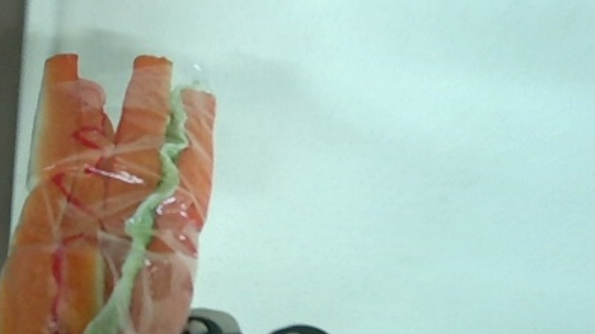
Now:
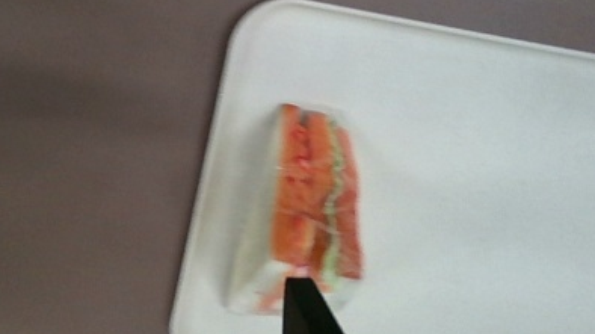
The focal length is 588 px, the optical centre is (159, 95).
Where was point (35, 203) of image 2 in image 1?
out of view
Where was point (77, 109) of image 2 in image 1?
out of view
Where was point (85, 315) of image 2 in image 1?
out of view
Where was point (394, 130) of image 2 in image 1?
[313, 41]
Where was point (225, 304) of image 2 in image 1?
hidden
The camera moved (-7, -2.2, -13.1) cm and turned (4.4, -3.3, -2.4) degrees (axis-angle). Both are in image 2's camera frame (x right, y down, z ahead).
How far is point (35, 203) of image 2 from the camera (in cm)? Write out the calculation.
Same point in image 1: out of view, so can't triangulate
Estimated depth ≈ 40.0 cm
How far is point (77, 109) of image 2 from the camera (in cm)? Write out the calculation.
Same point in image 1: out of view, so can't triangulate
Estimated depth ≈ 37.6 cm
